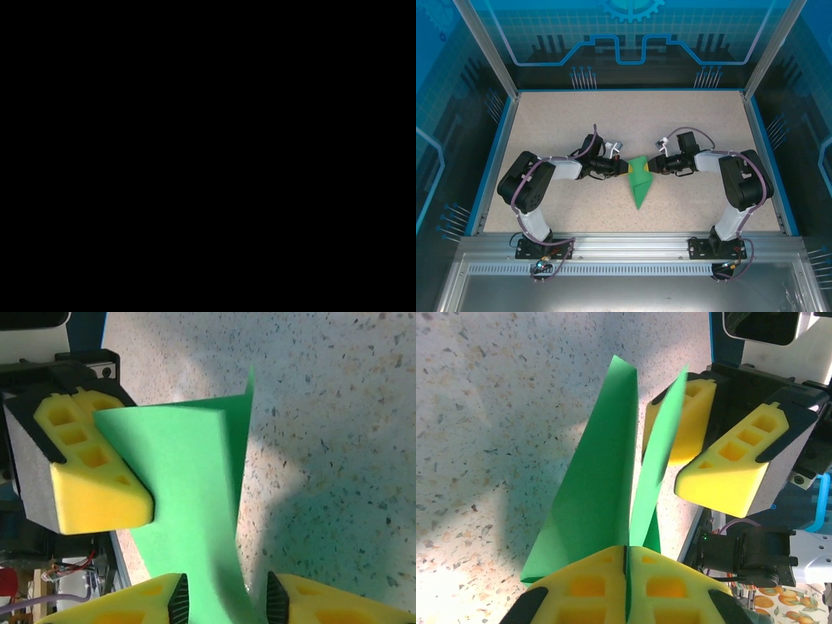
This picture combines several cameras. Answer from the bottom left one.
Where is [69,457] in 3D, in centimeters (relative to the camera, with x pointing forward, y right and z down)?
(12.4, -5.1, -0.4)

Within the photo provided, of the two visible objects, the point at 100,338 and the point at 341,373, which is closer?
the point at 341,373

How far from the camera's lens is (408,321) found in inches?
4.41

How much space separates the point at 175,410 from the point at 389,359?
0.266 ft

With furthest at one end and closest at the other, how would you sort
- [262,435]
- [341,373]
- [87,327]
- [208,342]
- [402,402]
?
[87,327]
[208,342]
[262,435]
[341,373]
[402,402]

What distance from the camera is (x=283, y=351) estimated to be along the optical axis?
169 mm

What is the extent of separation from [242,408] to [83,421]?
0.075 m

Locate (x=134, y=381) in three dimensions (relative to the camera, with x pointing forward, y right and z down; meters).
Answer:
(0.413, -0.092, -0.107)

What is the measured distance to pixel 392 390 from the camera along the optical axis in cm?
11.6

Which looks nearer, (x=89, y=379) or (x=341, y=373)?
(x=341, y=373)

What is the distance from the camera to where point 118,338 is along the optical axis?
501 mm

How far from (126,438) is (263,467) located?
81 mm

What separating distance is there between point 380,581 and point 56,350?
7.06 inches

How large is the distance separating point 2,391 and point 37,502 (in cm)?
4.7

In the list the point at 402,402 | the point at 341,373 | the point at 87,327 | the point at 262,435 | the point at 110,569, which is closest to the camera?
the point at 402,402

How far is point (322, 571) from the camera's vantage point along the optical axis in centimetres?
13.9

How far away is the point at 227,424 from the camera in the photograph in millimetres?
93

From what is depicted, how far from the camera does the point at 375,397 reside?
0.122 meters

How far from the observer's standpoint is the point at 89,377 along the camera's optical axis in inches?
6.21

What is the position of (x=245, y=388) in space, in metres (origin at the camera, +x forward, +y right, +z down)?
(0.198, 0.022, -0.048)

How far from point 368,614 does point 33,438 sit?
120 millimetres

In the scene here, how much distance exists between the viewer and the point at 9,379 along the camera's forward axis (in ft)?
0.473
